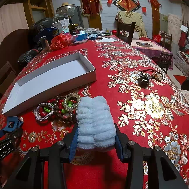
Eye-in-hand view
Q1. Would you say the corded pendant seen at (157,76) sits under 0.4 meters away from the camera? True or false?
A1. True

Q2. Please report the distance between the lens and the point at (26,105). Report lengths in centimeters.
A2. 20

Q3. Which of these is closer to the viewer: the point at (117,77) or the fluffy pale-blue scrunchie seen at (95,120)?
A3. fluffy pale-blue scrunchie seen at (95,120)

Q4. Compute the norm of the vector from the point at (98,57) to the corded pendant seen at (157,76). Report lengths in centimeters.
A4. 25

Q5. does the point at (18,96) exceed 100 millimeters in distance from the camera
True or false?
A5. True

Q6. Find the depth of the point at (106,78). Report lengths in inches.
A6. 10

